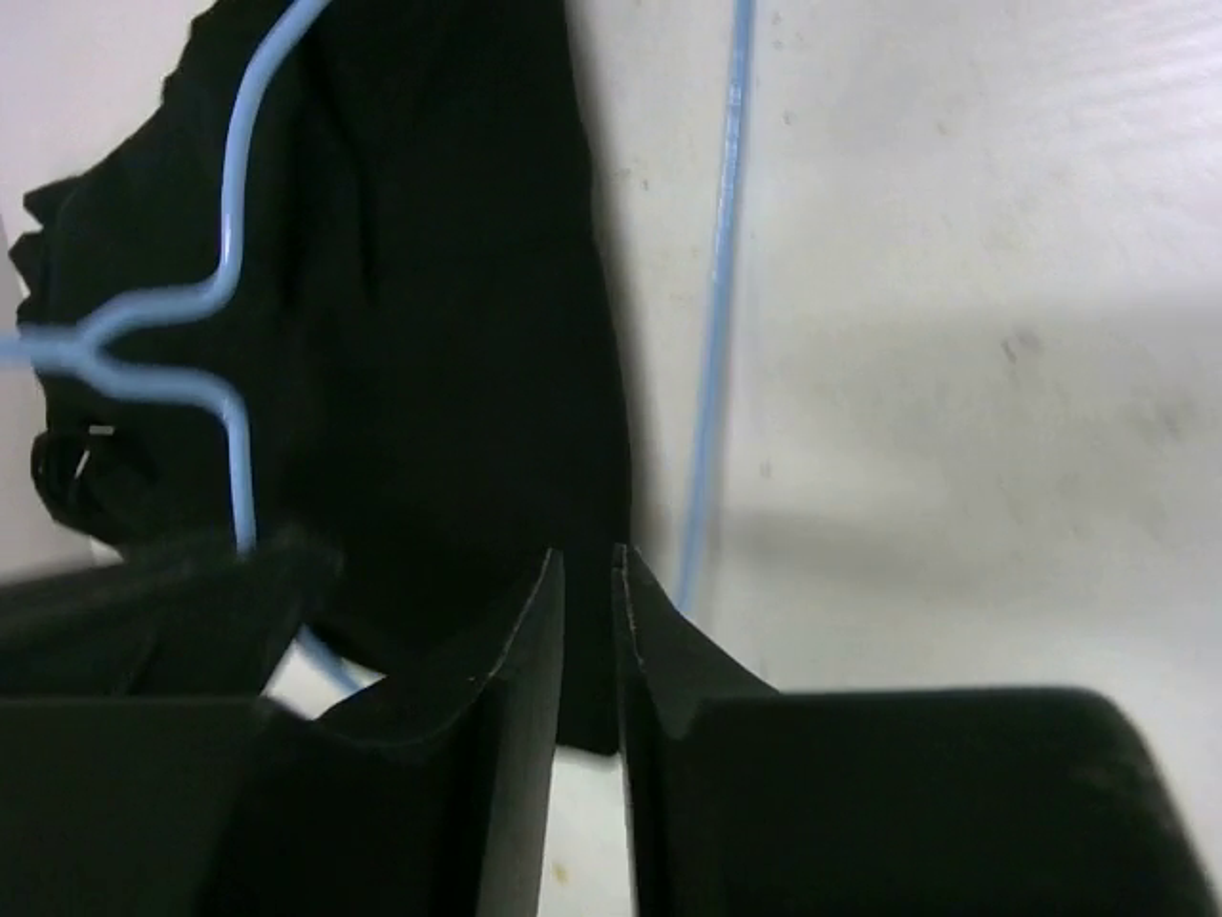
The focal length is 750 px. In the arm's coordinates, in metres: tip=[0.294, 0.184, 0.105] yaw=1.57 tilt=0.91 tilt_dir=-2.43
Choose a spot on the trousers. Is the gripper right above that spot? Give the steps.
Trousers: pixel (440, 325)
Where the gripper would land: (774, 473)
Gap right in the picture ~ -0.101 m
Gap up in the picture ~ 0.039 m
Picture right, in the arm's axes = (cos(yaw), sin(yaw)) = (cos(1.57), sin(1.57)) = (0.001, 1.000)
Picture up, in the arm's axes = (-sin(yaw), cos(yaw)) = (-1.000, 0.001)
Move = gap right * picture right + gap up * picture up = -0.101 * (0.001, 1.000) + 0.039 * (-1.000, 0.001) = (-0.039, -0.101) m
Goal = tip + move = (0.294, 0.184) + (-0.039, -0.101) = (0.255, 0.083) m
Distance to move = sqrt((-0.039)**2 + (-0.101)**2) = 0.108 m
Lined up (within 0.02 m)? 0.108 >= 0.02, so no
